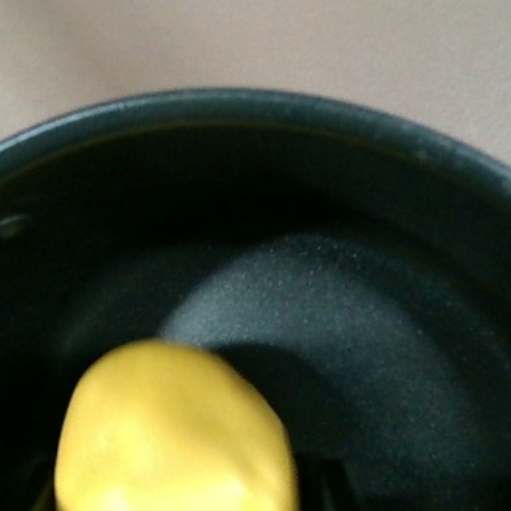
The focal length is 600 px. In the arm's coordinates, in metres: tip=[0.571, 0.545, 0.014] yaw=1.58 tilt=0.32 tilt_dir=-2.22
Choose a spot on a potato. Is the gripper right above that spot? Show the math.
Potato: pixel (174, 490)
Going straight down, the gripper lands at: (192, 485)
Offset right in the picture: about 0.011 m, ignoring height (the point only appears left of the landing spot because of the viewpoint)
Offset up in the picture: about 0.012 m
Picture right, in the arm's axes = (cos(yaw), sin(yaw)) = (cos(1.58), sin(1.58)) = (-0.009, 1.000)
Picture up, in the arm's axes = (-sin(yaw), cos(yaw)) = (-1.000, -0.009)
Move = offset right * picture right + offset up * picture up = 0.011 * (-0.009, 1.000) + 0.012 * (-1.000, -0.009) = (-0.012, 0.011) m
Goal = tip + move = (0.571, 0.545) + (-0.012, 0.011) = (0.559, 0.556) m
Length of the move = sqrt((-0.012)^2 + 0.011^2) = 0.016 m
Lined up (within 0.02 m)? 0.016 < 0.02, so yes
